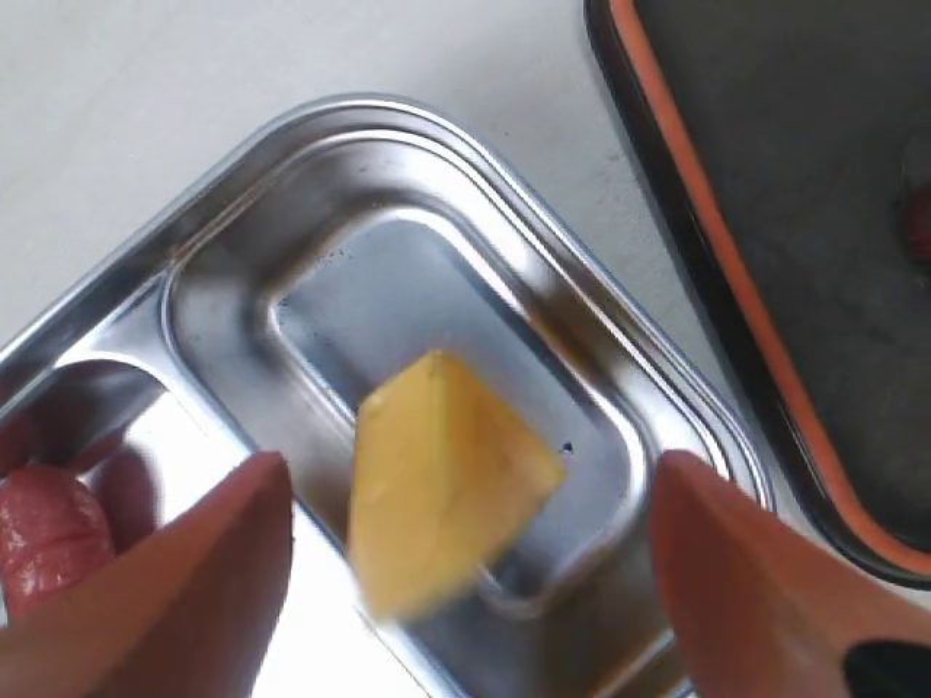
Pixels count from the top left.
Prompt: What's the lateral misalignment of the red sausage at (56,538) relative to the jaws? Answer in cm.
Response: Left 10.8 cm.

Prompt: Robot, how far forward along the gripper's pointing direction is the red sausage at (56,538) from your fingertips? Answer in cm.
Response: Around 5.6 cm.

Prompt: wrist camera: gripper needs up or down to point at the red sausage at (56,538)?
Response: Down.

